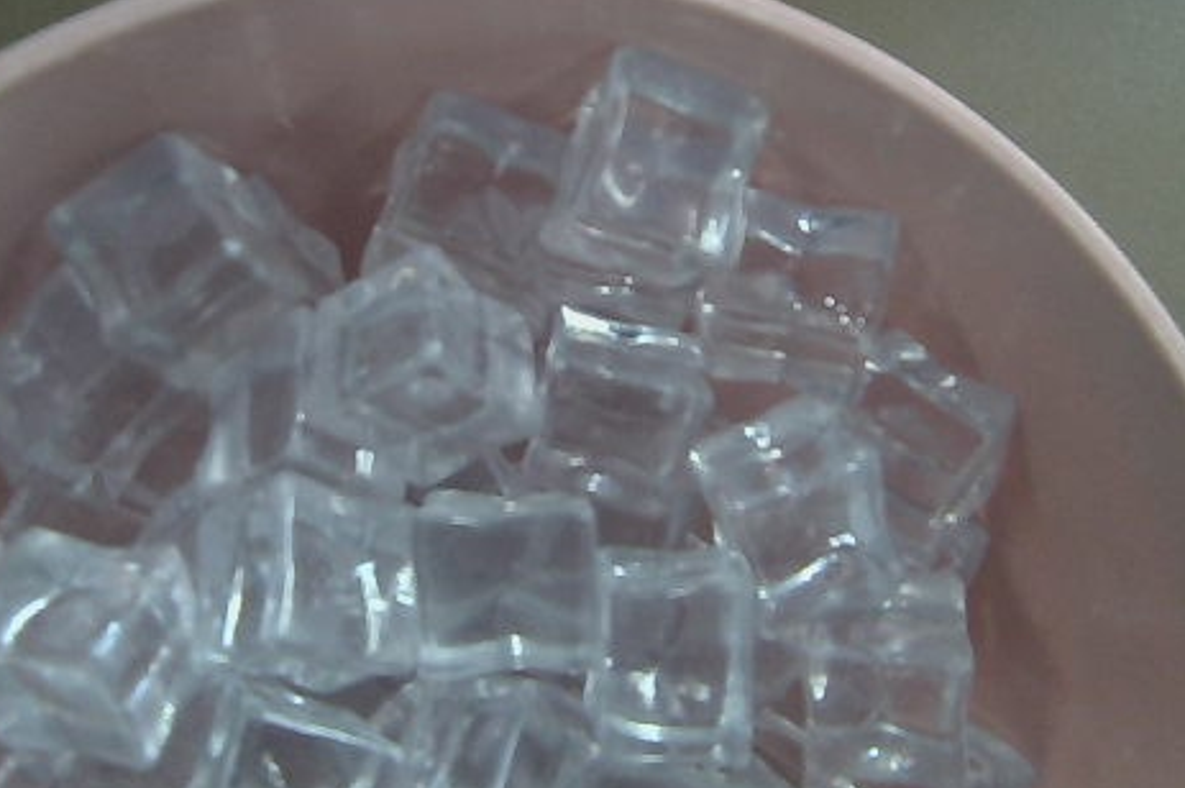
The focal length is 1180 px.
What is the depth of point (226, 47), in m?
0.133
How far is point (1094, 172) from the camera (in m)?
0.252
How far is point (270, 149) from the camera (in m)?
0.156
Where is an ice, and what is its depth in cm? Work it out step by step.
Location: (502, 564)
Opposite edges: (418, 584), (595, 580)
Span in the image = sqrt((595 - 418)**2 + (584 - 580)**2) = 177 px
True span ~ 2.4 cm
Depth = focal length * true span / span in the image = 1180 * 2.4 / 177 = 16.0 cm
